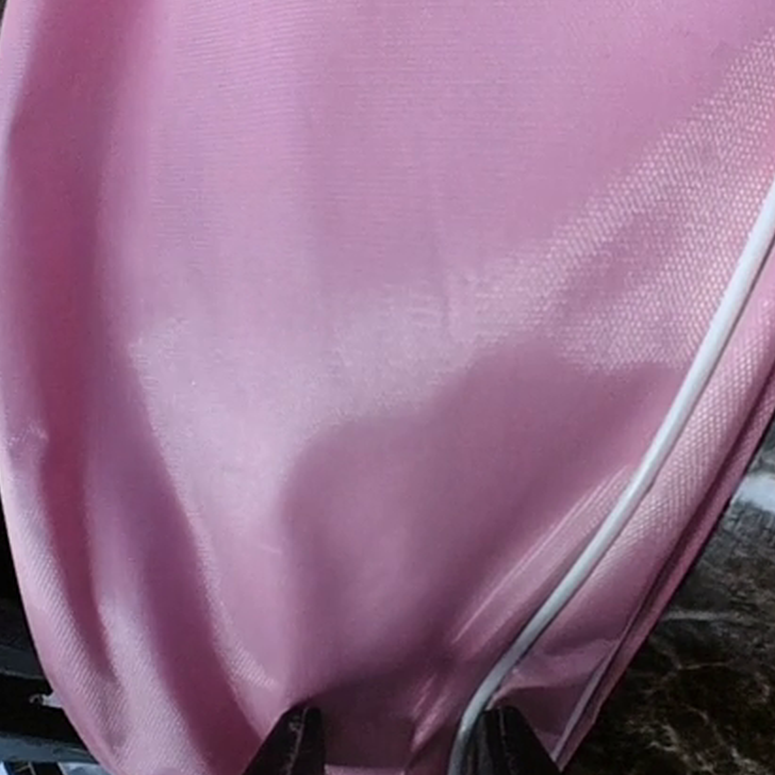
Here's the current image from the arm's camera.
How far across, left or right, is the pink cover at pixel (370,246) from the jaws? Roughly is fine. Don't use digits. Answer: left by four millimetres
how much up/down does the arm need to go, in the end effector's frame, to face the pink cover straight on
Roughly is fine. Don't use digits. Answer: up by seventy-one millimetres
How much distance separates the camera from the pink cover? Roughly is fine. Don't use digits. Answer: eighty-three millimetres
